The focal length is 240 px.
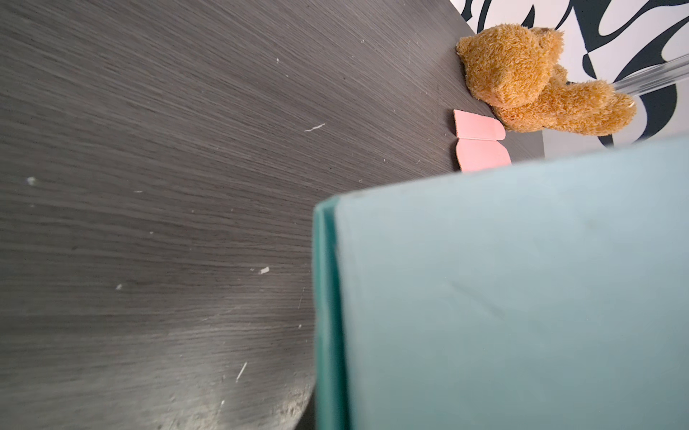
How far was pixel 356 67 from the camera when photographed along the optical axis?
0.818 ft

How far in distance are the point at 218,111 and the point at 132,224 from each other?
3.23 inches

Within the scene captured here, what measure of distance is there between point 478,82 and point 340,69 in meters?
0.251

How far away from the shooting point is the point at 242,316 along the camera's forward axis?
154 millimetres

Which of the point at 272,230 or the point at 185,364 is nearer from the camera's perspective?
the point at 185,364

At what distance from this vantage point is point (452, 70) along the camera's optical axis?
0.383 metres

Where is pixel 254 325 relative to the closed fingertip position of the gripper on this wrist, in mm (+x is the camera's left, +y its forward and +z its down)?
(64, 64, 23)

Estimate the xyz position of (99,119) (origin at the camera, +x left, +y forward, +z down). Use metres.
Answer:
(0.134, 0.127, -0.042)

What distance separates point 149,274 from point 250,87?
5.17 inches

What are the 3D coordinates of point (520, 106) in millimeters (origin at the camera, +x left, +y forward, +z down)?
(-255, 367, -141)

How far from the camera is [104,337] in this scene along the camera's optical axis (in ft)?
0.384

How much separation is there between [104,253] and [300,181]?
11.8 cm

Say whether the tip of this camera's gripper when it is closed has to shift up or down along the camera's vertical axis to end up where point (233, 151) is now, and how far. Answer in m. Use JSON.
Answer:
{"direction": "up", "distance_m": 0.085}

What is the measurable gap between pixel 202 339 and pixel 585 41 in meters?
0.801

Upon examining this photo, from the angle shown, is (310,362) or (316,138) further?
(316,138)

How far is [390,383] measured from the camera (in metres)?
0.063

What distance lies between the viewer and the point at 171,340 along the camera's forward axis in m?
0.132

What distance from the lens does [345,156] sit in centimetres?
22.4

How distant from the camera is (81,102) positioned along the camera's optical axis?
0.406ft

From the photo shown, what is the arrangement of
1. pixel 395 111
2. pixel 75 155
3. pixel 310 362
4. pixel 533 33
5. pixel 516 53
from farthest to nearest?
1. pixel 533 33
2. pixel 516 53
3. pixel 395 111
4. pixel 310 362
5. pixel 75 155

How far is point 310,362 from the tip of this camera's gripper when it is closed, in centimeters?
10.6

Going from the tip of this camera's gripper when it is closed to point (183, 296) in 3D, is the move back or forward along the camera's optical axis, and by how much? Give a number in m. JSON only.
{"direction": "forward", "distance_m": 0.043}

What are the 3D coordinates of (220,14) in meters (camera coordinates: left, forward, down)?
(0.096, 0.172, -0.128)

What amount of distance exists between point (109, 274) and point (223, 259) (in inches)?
2.02

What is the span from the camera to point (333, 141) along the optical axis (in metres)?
0.219

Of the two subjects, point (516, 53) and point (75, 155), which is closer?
point (75, 155)

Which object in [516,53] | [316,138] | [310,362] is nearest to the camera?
[310,362]
